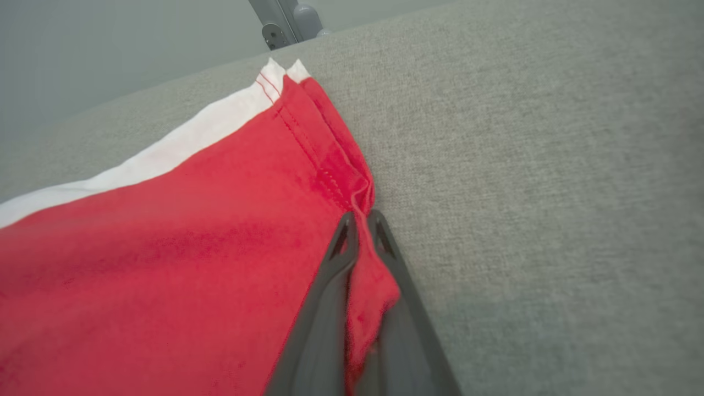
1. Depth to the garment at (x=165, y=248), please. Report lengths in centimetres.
11.6 cm.
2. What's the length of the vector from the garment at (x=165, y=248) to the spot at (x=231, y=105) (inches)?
3.2 in.
